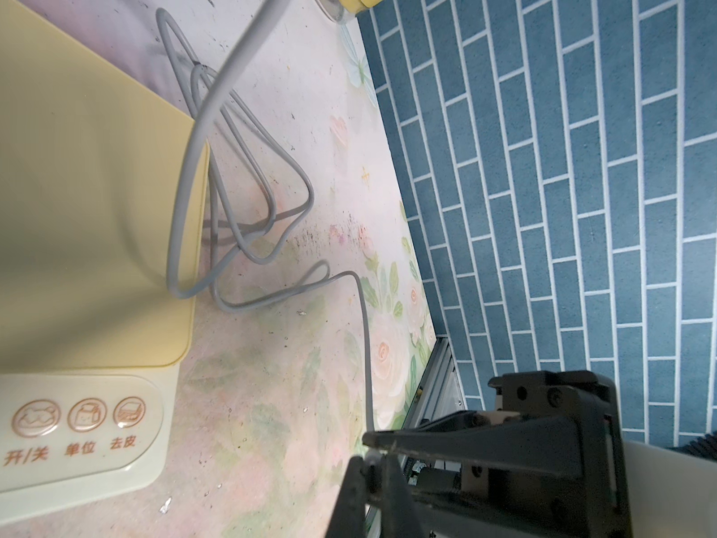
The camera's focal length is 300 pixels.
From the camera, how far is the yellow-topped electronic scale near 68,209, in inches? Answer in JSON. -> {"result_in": 5.0}
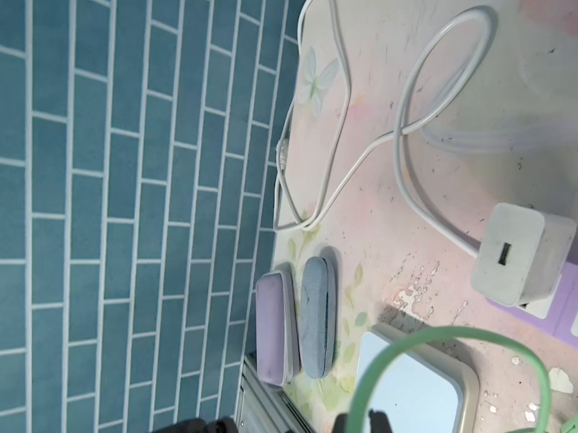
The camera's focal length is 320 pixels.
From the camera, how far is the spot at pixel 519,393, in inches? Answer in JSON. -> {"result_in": 8.6}
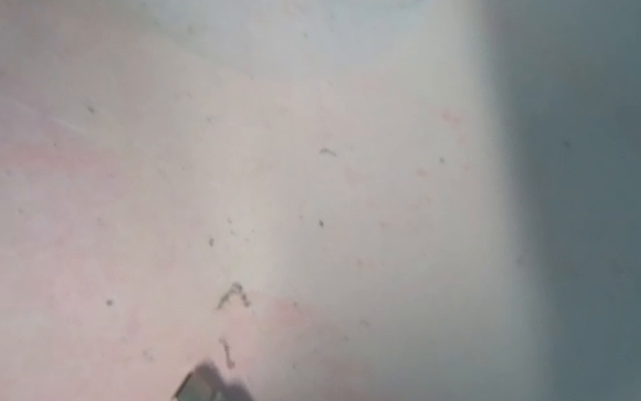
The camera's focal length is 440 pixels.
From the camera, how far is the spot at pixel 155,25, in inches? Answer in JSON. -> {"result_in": 3.2}
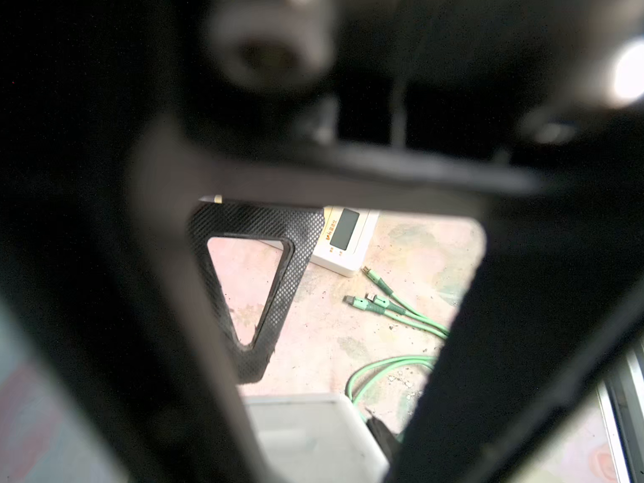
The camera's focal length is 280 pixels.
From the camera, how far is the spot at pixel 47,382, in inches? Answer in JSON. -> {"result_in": 8.7}
